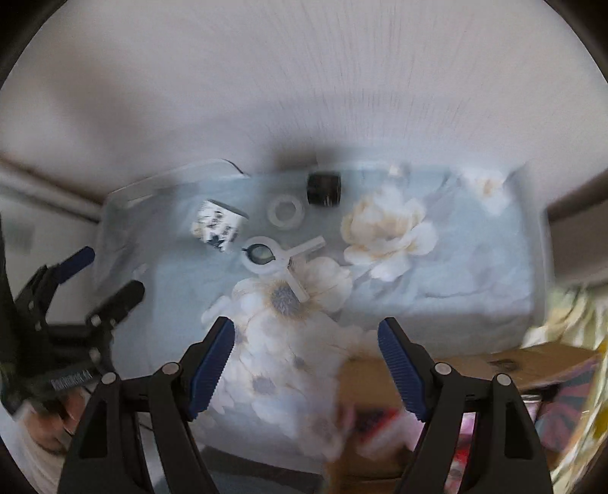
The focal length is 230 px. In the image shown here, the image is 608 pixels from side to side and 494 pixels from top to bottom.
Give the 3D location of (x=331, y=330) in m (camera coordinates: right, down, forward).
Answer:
(0.027, 0.069, 0.216)

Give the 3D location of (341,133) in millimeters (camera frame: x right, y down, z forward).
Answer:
(36, -119, 197)

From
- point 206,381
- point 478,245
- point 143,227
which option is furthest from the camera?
point 143,227

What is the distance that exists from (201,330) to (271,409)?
0.12 metres

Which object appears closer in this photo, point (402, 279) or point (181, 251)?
point (402, 279)

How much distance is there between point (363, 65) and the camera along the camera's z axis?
118mm

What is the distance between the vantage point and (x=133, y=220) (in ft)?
1.01

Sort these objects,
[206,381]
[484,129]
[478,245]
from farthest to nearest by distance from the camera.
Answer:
[478,245] → [484,129] → [206,381]

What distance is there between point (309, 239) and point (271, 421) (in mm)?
209

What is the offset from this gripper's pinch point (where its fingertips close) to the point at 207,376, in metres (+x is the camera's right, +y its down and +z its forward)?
(-0.037, 0.007, -0.056)

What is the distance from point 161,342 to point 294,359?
195 mm

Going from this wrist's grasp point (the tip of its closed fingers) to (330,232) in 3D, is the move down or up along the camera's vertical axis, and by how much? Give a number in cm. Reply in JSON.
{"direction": "up", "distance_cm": 6.3}

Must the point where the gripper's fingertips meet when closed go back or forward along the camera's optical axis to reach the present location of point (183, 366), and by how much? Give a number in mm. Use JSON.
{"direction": "back", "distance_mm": 58}

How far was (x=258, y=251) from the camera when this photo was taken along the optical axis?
24.7 centimetres

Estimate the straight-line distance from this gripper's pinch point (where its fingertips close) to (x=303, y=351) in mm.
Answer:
106

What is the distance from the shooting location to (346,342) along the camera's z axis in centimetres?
21.0

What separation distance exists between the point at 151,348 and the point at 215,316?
0.451 feet

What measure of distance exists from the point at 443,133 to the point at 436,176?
0.06 m

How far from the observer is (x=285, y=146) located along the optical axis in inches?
8.80

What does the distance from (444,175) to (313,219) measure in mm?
155

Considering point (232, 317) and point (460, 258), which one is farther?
point (232, 317)

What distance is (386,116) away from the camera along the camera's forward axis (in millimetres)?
165

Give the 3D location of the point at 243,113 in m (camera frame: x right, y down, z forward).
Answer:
(-0.055, -0.135, 0.179)

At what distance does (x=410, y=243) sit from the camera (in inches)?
8.26

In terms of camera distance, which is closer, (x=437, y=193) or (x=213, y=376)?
(x=213, y=376)

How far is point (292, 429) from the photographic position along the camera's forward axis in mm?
210

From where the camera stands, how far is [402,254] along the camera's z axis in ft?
0.69
